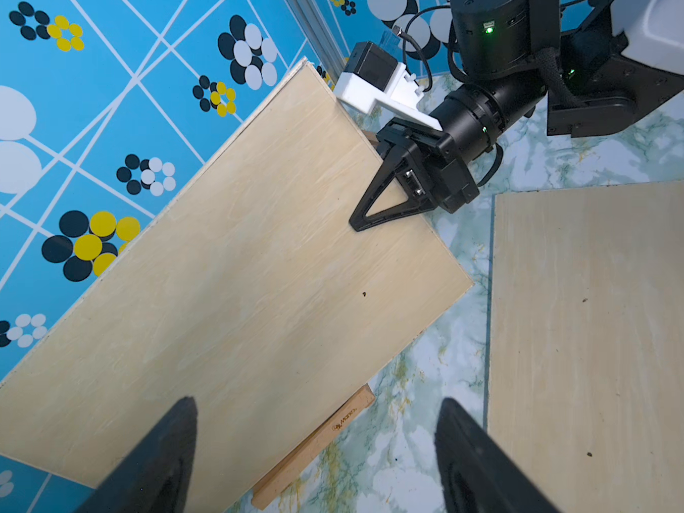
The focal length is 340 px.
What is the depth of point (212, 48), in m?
0.569
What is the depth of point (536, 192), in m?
0.460
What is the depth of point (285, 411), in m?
0.404
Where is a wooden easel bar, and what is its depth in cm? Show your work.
Position in the image: (313, 446)
Endpoints: (252, 503), (372, 392)
Apparent size = √((372 - 252)² + (503 - 392)²) = 163 px
Actual size ≈ 21.6 cm
Distance = focal length × actual size / apparent size = 340 × 21.6 / 163 = 45.1 cm
